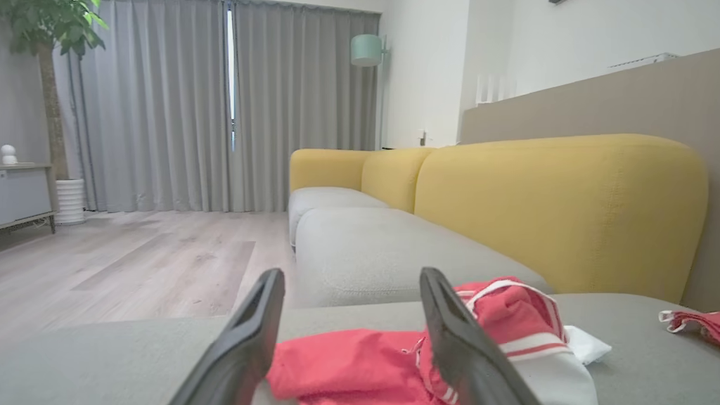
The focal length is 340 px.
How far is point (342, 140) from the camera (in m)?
3.78
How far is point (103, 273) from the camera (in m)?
1.71
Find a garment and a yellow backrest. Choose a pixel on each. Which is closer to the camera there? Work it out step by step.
Garment: at (369, 389), depth ≈ 29.1 cm
Yellow backrest: at (582, 203), depth ≈ 77.7 cm
Comparison: 29.1 < 77.7
Closer to the camera: garment
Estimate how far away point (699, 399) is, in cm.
31.4
